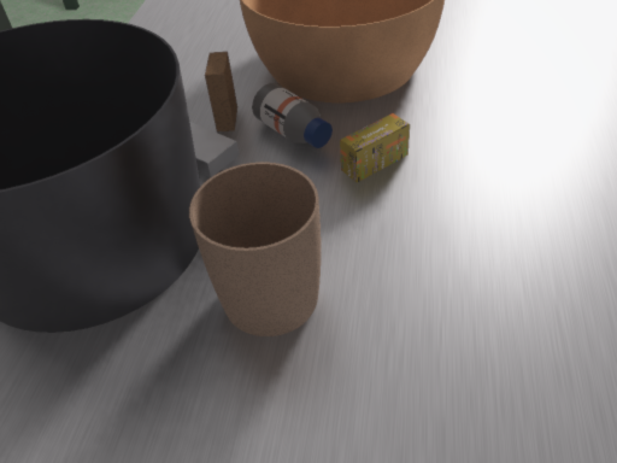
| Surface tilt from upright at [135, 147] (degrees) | 3 |
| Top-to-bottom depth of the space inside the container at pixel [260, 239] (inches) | 4 |
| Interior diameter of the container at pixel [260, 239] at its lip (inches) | 4 |
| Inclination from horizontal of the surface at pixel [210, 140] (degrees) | 0 |
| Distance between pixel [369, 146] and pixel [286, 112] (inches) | 4 |
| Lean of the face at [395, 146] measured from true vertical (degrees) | 0 |
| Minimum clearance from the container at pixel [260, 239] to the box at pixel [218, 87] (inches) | 8 |
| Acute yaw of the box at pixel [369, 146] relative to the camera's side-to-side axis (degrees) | 36 |
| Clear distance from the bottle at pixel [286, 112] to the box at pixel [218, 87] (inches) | 1 |
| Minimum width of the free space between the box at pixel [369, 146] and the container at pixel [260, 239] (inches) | 5 |
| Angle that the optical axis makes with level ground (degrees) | 45 |
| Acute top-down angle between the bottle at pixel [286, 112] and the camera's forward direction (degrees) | 37 |
